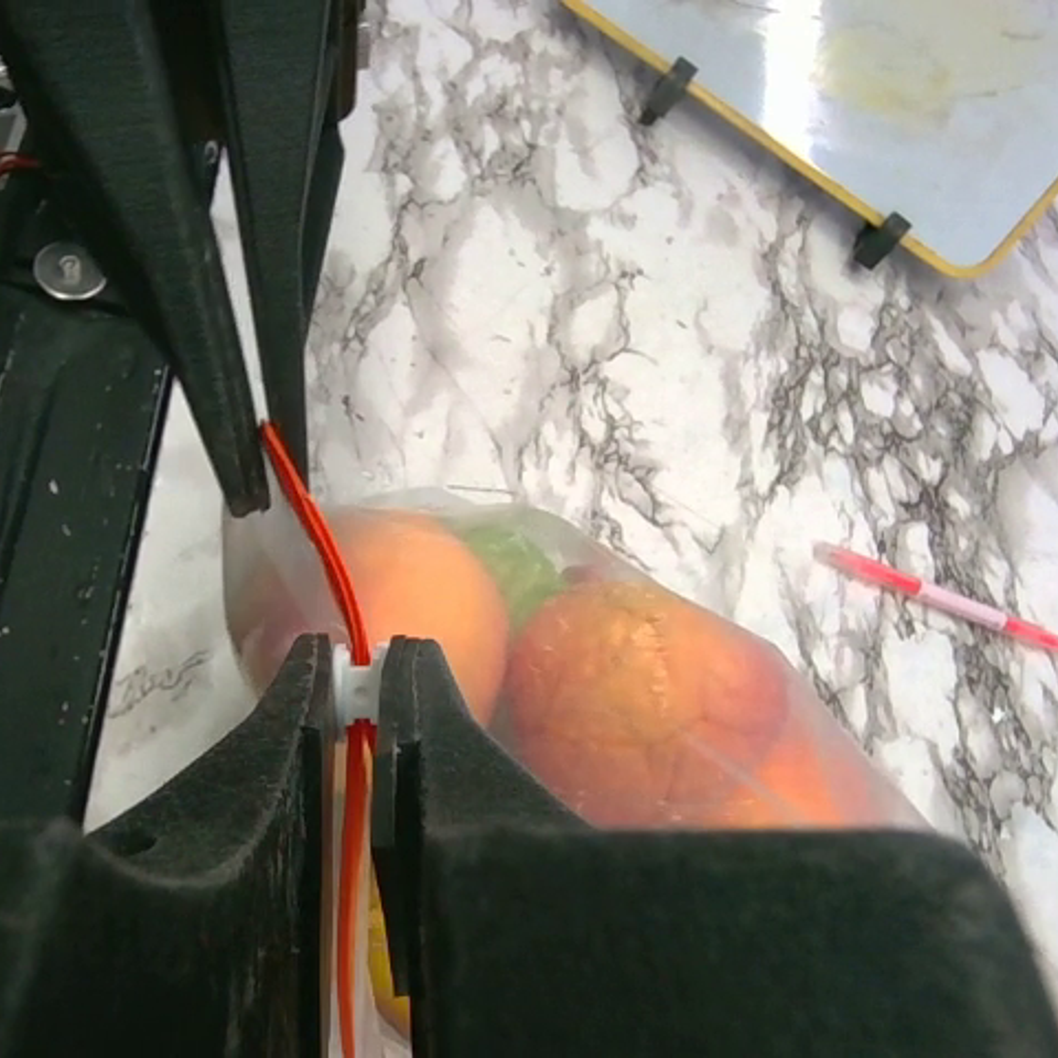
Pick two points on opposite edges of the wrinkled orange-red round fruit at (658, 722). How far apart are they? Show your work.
Actual size ≈ 6.1 cm
Edges: (514, 645), (749, 770)
Size in the image = √((749 − 514)² + (770 − 645)²) = 266 px
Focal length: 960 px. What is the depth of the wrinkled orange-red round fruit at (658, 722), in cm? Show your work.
Distance from the camera = focal length × actual size / size in the image = 960 × 6.1 / 266 = 22.0 cm
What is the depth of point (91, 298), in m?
0.399
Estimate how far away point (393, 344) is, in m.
0.440
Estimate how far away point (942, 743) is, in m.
0.432
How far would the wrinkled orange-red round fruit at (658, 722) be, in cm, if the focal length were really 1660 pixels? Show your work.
Distance from the camera = focal length × actual size / size in the image = 1660 × 6.1 / 266 = 38.1 cm
